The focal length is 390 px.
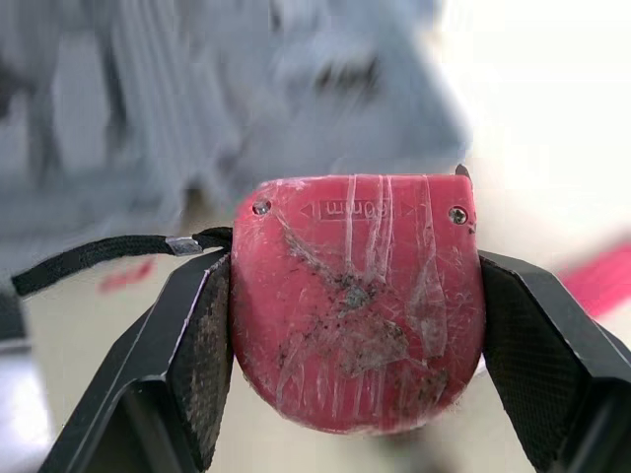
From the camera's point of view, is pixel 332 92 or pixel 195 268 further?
pixel 332 92

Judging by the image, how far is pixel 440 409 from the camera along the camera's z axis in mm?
79

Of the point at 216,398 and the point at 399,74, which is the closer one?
the point at 216,398

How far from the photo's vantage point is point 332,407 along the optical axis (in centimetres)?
7.8

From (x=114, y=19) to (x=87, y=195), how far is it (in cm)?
8.8

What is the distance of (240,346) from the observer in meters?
0.084

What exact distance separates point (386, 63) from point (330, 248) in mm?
137

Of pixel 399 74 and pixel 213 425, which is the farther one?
pixel 399 74

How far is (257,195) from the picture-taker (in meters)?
0.092

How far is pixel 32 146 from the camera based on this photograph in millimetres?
152

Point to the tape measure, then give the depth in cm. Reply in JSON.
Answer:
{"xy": [357, 297], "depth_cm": 8.2}

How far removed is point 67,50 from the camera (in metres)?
0.171

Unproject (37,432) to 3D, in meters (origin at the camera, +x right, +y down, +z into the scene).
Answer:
(-0.088, 0.063, 0.123)

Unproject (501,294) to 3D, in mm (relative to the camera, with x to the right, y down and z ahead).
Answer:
(39, 12, 80)

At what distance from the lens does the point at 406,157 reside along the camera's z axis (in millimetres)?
173

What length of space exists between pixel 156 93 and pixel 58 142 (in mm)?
42

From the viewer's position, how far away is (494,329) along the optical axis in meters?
0.083
